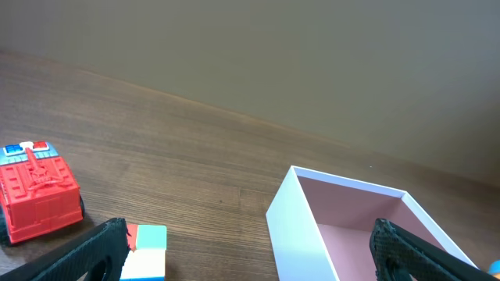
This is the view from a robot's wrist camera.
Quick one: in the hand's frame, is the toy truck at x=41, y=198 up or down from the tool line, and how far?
56mm down
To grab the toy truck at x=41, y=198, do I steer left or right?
left
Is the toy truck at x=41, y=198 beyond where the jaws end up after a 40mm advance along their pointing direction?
yes
